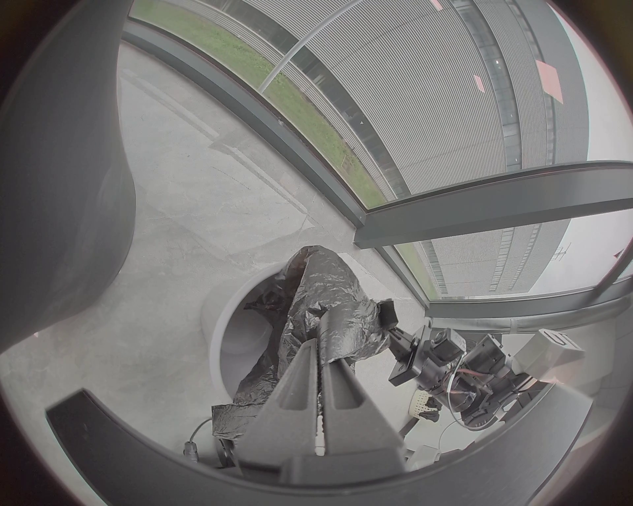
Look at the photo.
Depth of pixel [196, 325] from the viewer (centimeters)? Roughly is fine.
30 cm
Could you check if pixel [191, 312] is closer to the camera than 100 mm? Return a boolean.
False
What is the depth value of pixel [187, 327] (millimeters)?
286 mm
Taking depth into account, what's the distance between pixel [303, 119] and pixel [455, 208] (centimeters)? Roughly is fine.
56 cm
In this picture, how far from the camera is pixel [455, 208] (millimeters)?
448 mm
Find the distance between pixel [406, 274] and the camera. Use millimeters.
1051 mm
